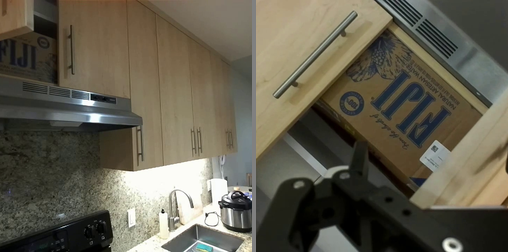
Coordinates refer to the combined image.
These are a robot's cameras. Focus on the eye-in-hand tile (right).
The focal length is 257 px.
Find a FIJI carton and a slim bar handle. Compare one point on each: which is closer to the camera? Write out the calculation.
FIJI carton: pixel (403, 101), depth ≈ 48.7 cm
Slim bar handle: pixel (315, 54), depth ≈ 43.1 cm
Compare the depths: 43.1 < 48.7
Closer to the camera: slim bar handle
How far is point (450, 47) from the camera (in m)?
0.476
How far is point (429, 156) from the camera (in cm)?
48.4
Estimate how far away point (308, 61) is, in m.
0.428
